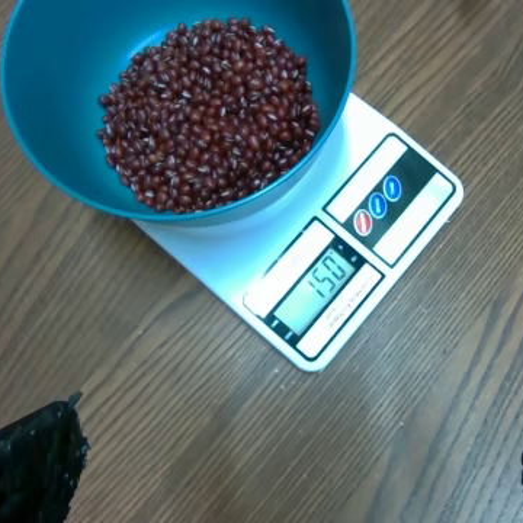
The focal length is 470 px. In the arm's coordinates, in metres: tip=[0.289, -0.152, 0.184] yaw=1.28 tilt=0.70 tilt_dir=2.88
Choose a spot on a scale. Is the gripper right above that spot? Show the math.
Scale: at (414, 191)
Where the gripper would land: (321, 398)
Offset right in the image ≈ 0.058 m
Offset up in the image ≈ 0.124 m
Image right, in the arm's axes = (cos(yaw), sin(yaw)) = (cos(1.28), sin(1.28)) = (0.287, 0.958)
Image up, in the arm's axes = (-sin(yaw), cos(yaw)) = (-0.958, 0.287)
Move = offset right × image right + offset up × image up = 0.058 × (0.287, 0.958) + 0.124 × (-0.958, 0.287) = (-0.102, 0.091) m
Target = tip + move = (0.289, -0.152) + (-0.102, 0.091) = (0.187, -0.061) m
Distance to move = √((-0.102)² + 0.091²) = 0.137 m
Lined up (within 0.02 m)? 0.137 ≥ 0.02, so no
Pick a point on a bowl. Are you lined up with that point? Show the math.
Bowl: at (44, 87)
Where the gripper would land: (321, 398)
Offset right in the image ≈ -0.142 m
Offset up in the image ≈ 0.155 m
Image right, in the arm's axes = (cos(yaw), sin(yaw)) = (cos(1.28), sin(1.28)) = (0.287, 0.958)
Image up, in the arm's axes = (-sin(yaw), cos(yaw)) = (-0.958, 0.287)
Move = offset right × image right + offset up × image up = -0.142 × (0.287, 0.958) + 0.155 × (-0.958, 0.287) = (-0.189, -0.092) m
Target = tip + move = (0.289, -0.152) + (-0.189, -0.092) = (0.100, -0.244) m
Distance to move = √((-0.189)² + (-0.092)²) = 0.210 m
Lined up (within 0.02 m)? 0.210 ≥ 0.02, so no
